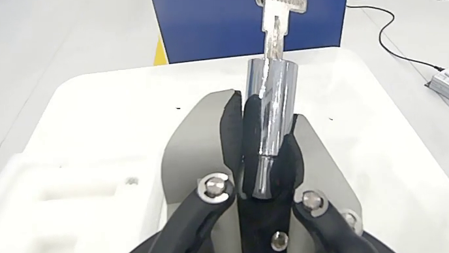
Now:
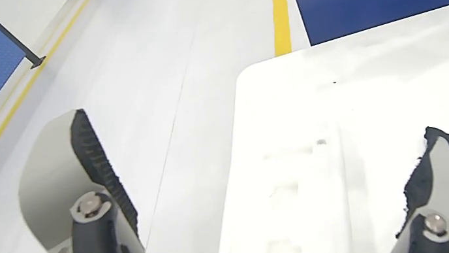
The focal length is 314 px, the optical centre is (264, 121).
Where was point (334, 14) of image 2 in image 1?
[196, 32]
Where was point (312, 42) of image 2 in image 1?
[170, 61]
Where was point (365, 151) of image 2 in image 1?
hidden
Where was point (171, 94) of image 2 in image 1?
[8, 110]
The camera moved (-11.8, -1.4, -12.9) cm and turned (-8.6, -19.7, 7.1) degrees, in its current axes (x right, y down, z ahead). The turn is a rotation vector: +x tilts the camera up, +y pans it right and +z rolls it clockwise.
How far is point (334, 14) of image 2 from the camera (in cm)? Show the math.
Match in image 1: (196, 32)
Lens distortion: small
Corrected for the turn = (196, 32) rotated by (8.6, 19.7, -7.1) degrees = (291, -17)
Disparity in x = 291 - 334 = -43 px
Pixels from centre = 291 - 264 = 27 px
Depth = (focal length · move right - pixels from centre · move ahead) / disparity = (314 · (-11.8) - 27 · (-12.9)) / (-43) = (-3705.2 - (-348.3)) / (-43) = -3356.9 / (-43) = 78.1 cm
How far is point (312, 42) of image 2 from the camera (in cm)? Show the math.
Match in image 1: (170, 61)
Lens distortion: small
Corrected for the turn = (170, 61) rotated by (8.6, 19.7, -7.1) degrees = (270, 20)
Disparity in x = 270 - 312 = -42 px
Pixels from centre = 270 - 264 = 6 px
Depth = (focal length · move right - pixels from centre · move ahead) / disparity = (314 · (-11.8) - 6 · (-12.9)) / (-42) = (-3705.2 - (-77.4)) / (-42) = -3627.8 / (-42) = 86.4 cm
